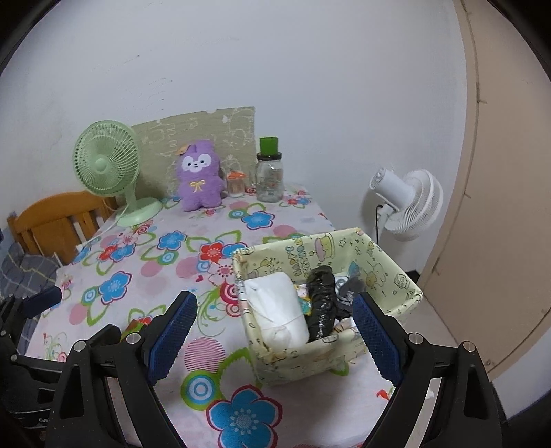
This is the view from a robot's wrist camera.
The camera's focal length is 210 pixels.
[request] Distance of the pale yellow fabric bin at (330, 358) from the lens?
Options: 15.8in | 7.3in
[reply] 7.3in
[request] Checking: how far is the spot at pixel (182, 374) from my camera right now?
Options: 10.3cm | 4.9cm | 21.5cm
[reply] 21.5cm
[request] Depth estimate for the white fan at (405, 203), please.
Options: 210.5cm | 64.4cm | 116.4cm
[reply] 64.4cm
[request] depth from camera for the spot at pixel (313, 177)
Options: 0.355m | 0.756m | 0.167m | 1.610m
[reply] 0.756m
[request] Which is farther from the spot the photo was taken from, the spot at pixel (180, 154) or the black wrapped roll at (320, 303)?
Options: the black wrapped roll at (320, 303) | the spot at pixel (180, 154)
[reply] the spot at pixel (180, 154)
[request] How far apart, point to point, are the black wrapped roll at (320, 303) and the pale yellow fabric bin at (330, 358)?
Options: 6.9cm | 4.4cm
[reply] 6.9cm
